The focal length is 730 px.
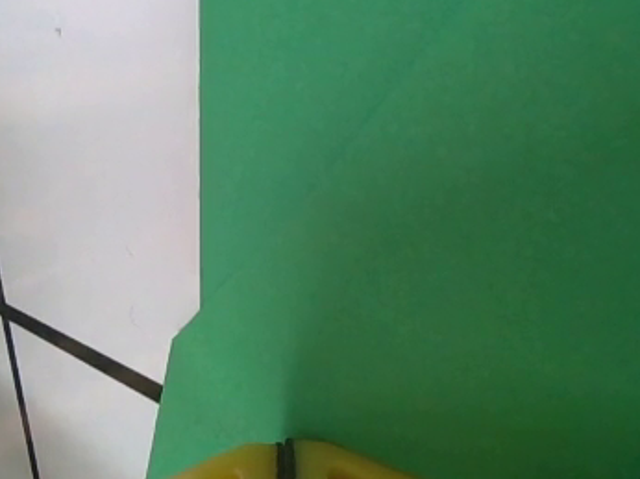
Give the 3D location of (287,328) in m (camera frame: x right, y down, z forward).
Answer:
(-0.004, 0.011, 0.088)

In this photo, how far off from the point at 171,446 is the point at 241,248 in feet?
0.14

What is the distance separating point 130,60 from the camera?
0.324 feet

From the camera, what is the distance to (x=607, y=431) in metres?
0.06

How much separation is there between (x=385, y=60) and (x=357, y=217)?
16 millimetres

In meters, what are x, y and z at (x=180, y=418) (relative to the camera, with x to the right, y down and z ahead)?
(-0.021, 0.027, 0.111)

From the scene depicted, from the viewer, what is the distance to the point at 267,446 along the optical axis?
8.7 cm

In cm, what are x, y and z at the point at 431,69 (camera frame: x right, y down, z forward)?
(1.0, -1.5, 6.5)

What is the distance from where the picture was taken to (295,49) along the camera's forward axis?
0.08m

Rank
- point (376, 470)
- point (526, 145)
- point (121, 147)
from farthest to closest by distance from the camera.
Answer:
1. point (121, 147)
2. point (376, 470)
3. point (526, 145)

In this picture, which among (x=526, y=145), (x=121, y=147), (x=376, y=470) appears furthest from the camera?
(x=121, y=147)

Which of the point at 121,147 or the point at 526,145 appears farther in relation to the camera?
the point at 121,147

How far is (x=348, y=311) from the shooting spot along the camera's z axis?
0.08 m

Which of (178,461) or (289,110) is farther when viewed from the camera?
(178,461)

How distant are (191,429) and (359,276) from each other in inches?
1.85

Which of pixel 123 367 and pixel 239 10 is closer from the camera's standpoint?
pixel 239 10

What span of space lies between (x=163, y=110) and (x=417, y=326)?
0.150 ft

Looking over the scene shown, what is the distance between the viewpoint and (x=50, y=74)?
11.6 centimetres

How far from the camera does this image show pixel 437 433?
0.252 ft

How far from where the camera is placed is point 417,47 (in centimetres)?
6.6

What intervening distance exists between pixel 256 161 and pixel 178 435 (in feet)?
0.17

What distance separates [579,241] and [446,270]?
13mm

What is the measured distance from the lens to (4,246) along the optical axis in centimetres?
14.8
